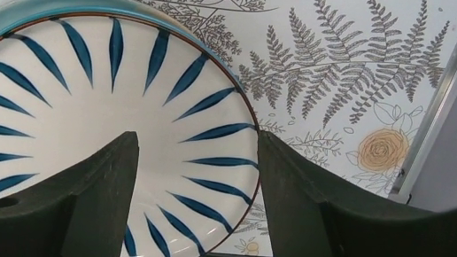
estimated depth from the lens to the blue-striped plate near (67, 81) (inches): 8.4
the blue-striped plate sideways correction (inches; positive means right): -3.2
